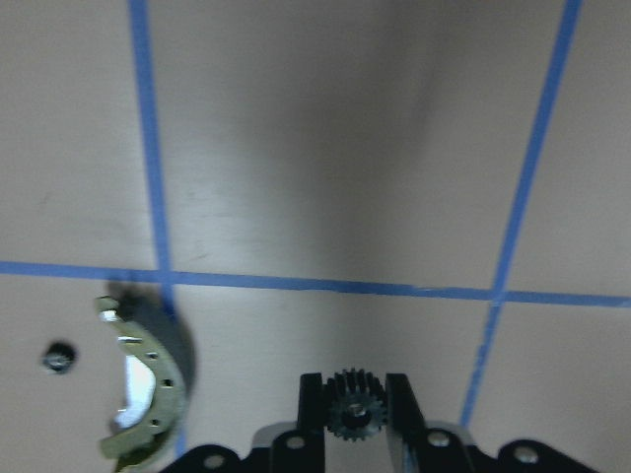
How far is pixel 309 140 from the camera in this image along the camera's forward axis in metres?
0.280

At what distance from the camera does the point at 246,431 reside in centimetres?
38.3

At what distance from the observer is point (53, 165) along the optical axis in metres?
0.281

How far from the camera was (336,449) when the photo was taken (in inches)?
15.76

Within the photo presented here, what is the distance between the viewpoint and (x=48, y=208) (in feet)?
0.961

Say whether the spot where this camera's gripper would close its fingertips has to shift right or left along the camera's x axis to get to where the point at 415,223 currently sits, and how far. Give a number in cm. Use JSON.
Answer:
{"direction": "right", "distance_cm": 5.3}

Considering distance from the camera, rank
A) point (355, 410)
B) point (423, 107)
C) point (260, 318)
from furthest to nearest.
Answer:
point (260, 318) > point (423, 107) > point (355, 410)

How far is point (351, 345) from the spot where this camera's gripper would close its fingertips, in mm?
193

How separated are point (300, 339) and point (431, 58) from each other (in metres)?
0.212

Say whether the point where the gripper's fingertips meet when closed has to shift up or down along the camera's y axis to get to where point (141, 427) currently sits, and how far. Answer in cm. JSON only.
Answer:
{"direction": "down", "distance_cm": 7.9}

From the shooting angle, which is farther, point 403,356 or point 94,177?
point 403,356

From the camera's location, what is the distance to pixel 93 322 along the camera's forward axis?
13.14 inches

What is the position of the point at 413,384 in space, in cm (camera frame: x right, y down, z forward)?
(7.8, 12.0, 37.3)

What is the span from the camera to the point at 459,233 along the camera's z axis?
1.030 ft

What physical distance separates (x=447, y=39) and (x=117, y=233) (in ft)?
0.777

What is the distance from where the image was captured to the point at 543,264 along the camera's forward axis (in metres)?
0.329

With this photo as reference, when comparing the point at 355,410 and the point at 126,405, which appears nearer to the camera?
the point at 355,410

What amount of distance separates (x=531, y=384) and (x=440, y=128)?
0.238m

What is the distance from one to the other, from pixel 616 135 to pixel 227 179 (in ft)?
0.814

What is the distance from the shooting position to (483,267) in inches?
12.88

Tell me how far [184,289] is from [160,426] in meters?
0.102

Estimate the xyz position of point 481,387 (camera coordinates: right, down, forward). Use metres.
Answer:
(0.136, 0.124, 0.379)

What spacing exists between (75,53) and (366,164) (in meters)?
0.178

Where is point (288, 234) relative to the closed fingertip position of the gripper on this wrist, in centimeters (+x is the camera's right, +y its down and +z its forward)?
(-3.2, -6.0, 14.8)

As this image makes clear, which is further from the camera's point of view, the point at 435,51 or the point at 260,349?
the point at 260,349

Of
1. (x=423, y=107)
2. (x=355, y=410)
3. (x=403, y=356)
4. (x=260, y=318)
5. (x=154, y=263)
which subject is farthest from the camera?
(x=403, y=356)

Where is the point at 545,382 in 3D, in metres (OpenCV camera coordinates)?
(0.190, 0.121, 0.381)
